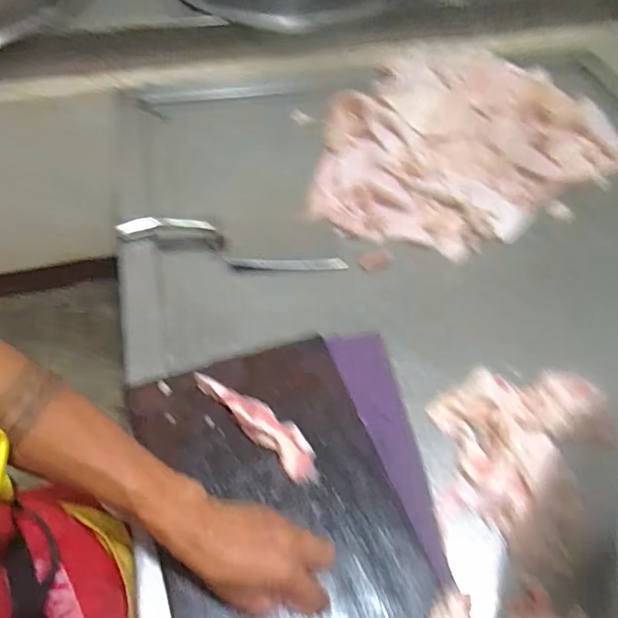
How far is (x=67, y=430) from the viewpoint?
1.269ft

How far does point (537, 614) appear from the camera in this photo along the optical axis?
0.50 m

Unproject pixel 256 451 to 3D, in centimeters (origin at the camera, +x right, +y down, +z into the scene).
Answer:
(-5.9, 15.8, 56.0)

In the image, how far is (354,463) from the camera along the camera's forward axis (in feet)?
1.85

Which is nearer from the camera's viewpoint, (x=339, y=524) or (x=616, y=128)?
(x=339, y=524)

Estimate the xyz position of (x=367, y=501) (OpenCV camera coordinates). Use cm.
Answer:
(6.3, 20.7, 54.1)

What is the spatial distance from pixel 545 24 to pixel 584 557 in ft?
4.75

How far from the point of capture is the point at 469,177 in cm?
82.8

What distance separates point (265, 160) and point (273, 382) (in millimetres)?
498

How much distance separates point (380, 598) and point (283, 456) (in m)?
0.17

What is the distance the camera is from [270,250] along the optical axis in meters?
0.77

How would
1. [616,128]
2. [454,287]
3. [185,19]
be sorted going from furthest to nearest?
[185,19], [616,128], [454,287]

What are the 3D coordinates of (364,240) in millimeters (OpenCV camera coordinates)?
(88, -110, 801)

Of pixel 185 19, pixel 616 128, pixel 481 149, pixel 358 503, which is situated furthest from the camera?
pixel 185 19

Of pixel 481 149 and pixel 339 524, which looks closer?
pixel 339 524

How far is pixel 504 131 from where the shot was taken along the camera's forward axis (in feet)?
2.82

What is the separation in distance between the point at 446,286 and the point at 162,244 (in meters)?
0.43

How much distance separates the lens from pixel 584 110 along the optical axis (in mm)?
917

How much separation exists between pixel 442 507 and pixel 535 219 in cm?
50.3

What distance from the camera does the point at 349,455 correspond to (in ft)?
1.87

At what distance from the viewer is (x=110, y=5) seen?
112.6cm

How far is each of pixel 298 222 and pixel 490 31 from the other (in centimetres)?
105.2

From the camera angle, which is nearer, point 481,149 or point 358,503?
point 358,503
